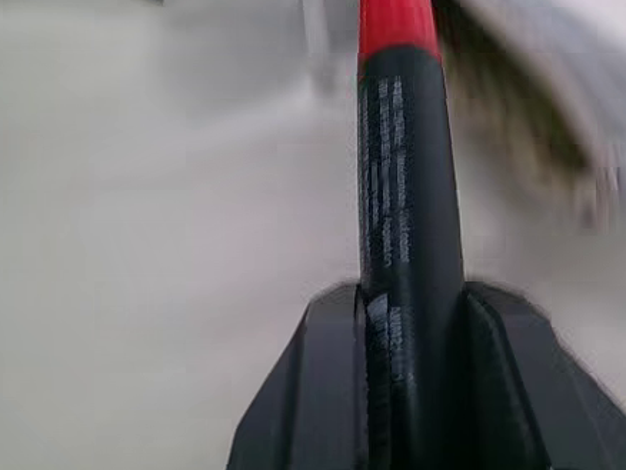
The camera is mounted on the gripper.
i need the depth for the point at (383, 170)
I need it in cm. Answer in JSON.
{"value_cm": 9.6}
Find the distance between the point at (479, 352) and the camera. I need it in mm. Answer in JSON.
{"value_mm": 72}
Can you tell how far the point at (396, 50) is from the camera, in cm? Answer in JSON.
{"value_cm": 10.9}
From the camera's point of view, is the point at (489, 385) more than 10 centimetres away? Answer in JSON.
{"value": false}
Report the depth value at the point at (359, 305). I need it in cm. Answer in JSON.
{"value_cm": 8.0}
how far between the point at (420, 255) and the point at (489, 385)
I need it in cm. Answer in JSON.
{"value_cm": 2.4}
